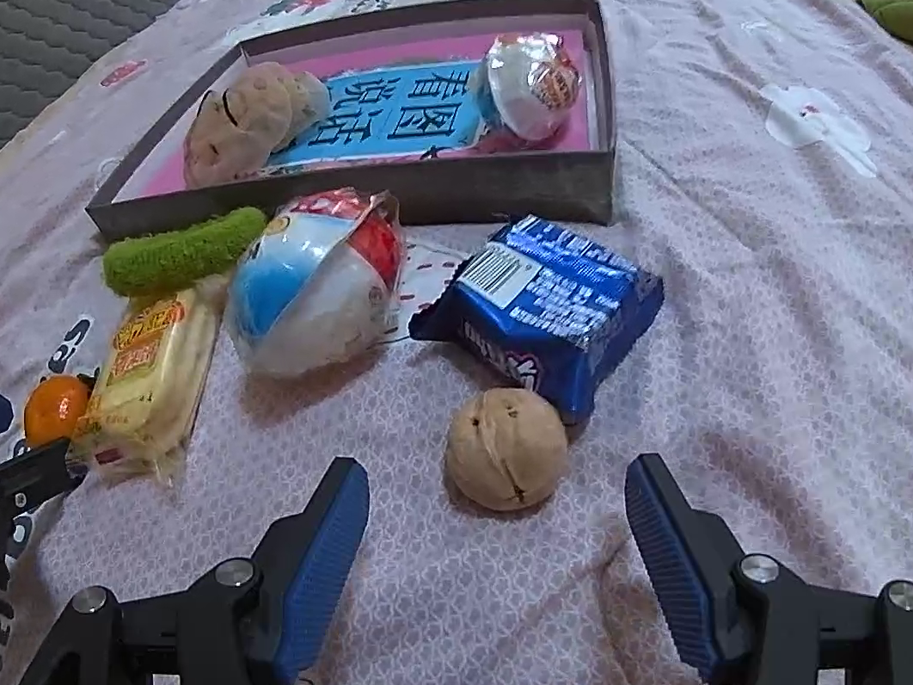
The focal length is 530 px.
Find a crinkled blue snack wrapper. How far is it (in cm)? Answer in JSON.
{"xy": [546, 305], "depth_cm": 15.7}
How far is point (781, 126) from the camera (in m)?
0.247
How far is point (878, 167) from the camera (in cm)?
21.7
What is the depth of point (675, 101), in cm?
27.3
